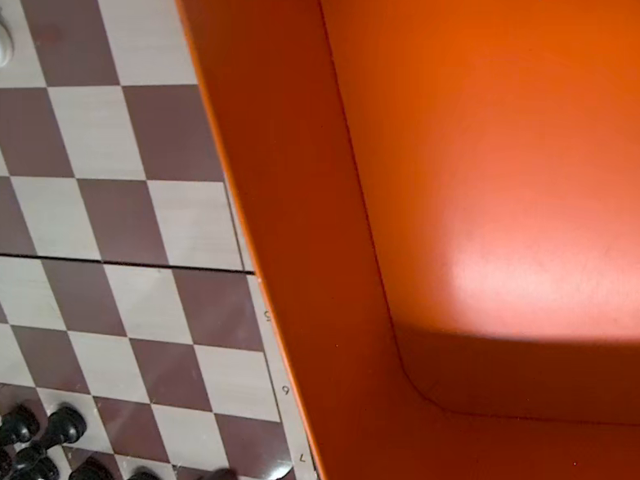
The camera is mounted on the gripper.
[INFO] camera range to the point at (467, 74): 15.7 centimeters
[INFO] the orange tray near (285, 83) vs the point at (593, 72) farther: the orange tray near (285, 83)
[INFO] the point at (623, 114) or the point at (631, 361) farther away: the point at (631, 361)
[INFO] nearer item, the point at (163, 358) vs the point at (505, 277): the point at (505, 277)
[INFO] viewer distance to the point at (307, 243): 16.6 centimeters
